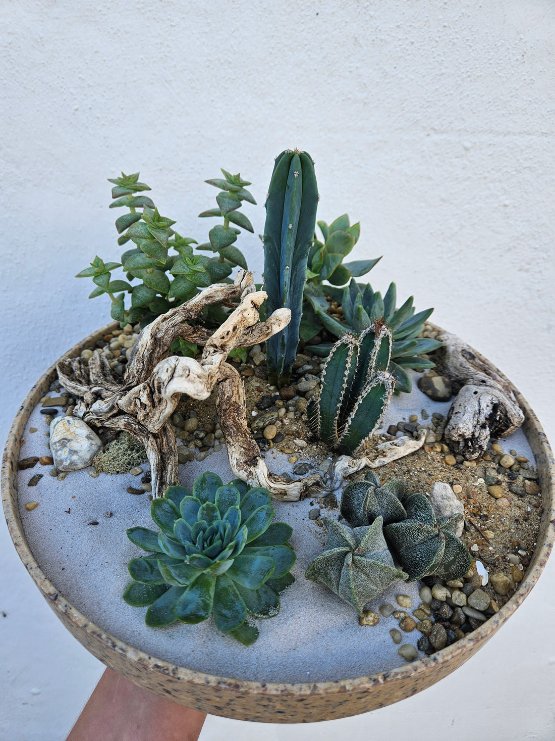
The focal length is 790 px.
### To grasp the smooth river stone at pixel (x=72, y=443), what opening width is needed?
Somewhere near 29mm.

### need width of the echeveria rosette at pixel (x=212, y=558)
I'd put it at 88mm.

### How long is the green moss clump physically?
Estimated 31mm.

